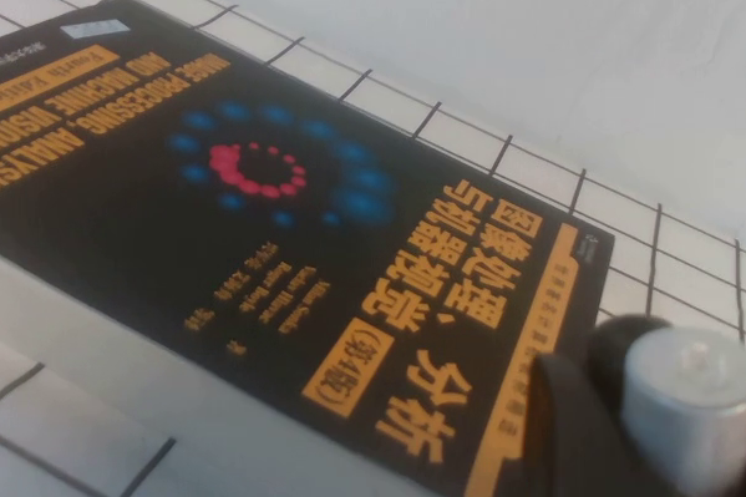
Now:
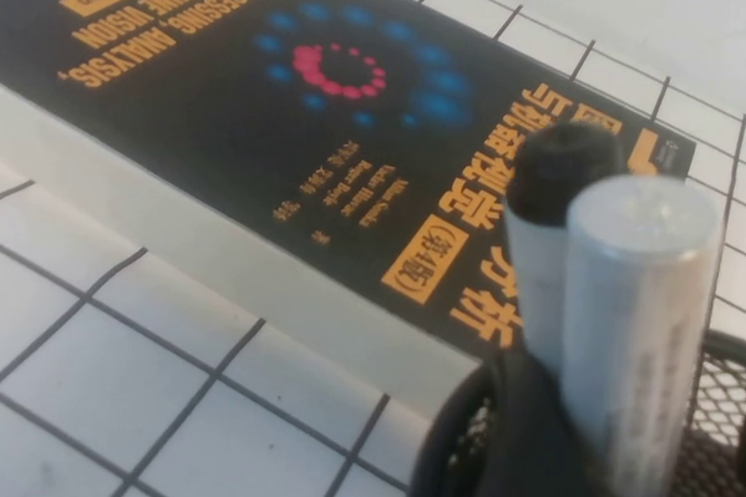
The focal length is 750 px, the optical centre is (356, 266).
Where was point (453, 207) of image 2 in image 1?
[377, 309]
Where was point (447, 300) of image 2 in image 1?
[373, 412]
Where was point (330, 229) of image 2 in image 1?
[247, 338]
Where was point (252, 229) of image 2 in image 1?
[159, 342]
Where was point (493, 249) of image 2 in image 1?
[420, 353]
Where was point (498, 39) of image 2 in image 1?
[418, 134]
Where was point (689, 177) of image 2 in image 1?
[611, 268]
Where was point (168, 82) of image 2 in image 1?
[73, 185]
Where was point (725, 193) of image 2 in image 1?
[646, 283]
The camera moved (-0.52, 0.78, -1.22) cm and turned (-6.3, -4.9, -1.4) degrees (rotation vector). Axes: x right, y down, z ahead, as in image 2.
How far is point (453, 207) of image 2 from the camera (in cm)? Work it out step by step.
In image 1: (377, 309)
Lens distortion: small
Without the rotation = (377, 309) rotated by (6.3, 4.9, 1.4) degrees = (441, 228)
Shift in y = 228 - 207 = 21 px
Pixels from centre = 228 - 266 = -38 px
Depth = (focal length · move down - pixels from centre · move ahead) / shift = (750 · 0.78 - (-38) · (-1.22)) / 21 = (585 - 46.36) / 21 = 538.64 / 21 = 25.6 cm
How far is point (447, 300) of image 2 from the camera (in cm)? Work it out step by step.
In image 1: (373, 412)
Lens distortion: small
Without the rotation = (373, 412) rotated by (6.3, 4.9, 1.4) degrees = (434, 330)
Shift in y = 330 - 300 = 30 px
Pixels from centre = 330 - 266 = 64 px
Depth = (focal length · move down - pixels from centre · move ahead) / shift = (750 · 0.78 - 64 · (-1.22)) / 30 = (585 - (-78.08)) / 30 = 663.08 / 30 = 22.1 cm
